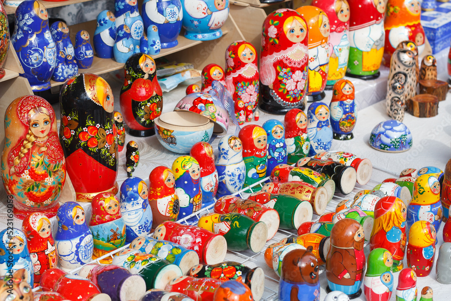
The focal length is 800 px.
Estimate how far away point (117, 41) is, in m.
1.660
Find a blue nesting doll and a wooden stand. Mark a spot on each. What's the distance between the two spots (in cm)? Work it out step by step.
Blue nesting doll: pixel (73, 237), depth ≈ 130.7 cm
Wooden stand: pixel (423, 105), depth ≈ 187.7 cm
Offset in the image plane ≈ 75.2 cm
Depth offset = 187.7 − 130.7 = 57.0 cm
Total distance = √(offset in the image plane² + depth offset²) = √(75.2² + 57.0²) = 94.4 cm
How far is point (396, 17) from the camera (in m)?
2.006
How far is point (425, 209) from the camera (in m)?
1.401
